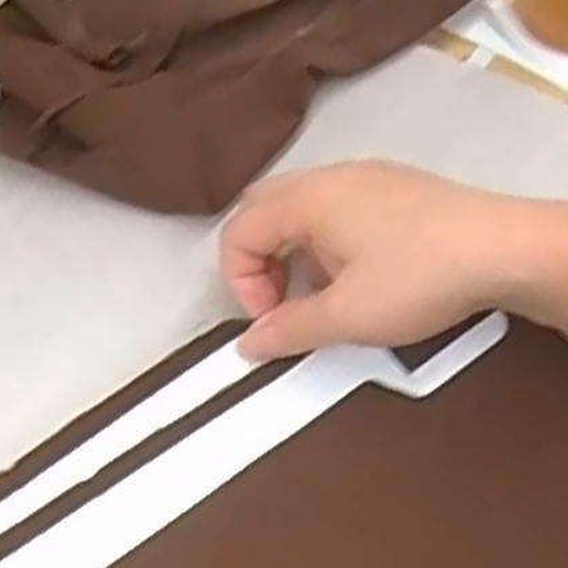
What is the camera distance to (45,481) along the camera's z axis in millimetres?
390

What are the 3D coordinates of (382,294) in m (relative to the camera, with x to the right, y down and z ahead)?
(0.035, 0.004, 0.377)

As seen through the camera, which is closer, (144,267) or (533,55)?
(144,267)

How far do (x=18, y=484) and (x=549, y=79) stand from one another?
11.61 inches

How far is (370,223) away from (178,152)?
123 mm

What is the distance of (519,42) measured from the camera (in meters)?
0.50

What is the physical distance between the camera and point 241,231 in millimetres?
408

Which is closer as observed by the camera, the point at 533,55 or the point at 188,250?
the point at 188,250

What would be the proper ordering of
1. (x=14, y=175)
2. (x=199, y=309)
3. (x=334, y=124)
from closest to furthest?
(x=199, y=309), (x=14, y=175), (x=334, y=124)

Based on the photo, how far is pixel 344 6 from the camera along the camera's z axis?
492mm

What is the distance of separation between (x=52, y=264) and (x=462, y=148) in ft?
0.68

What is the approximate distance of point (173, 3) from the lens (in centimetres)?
50.0

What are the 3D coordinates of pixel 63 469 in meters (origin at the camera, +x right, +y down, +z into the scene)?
(-0.079, 0.066, 0.392)

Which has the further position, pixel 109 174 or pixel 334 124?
pixel 334 124

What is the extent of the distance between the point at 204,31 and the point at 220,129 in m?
0.06

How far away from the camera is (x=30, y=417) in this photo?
41.8cm

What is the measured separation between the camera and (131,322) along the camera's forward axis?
434 millimetres

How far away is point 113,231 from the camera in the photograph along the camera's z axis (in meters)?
0.46

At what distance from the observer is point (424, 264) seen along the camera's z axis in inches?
14.55

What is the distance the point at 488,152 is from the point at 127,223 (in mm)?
183

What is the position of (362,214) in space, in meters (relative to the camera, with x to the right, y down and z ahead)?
(0.028, -0.025, 0.377)

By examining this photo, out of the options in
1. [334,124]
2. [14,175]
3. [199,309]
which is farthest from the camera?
[334,124]

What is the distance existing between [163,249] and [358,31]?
0.14 m
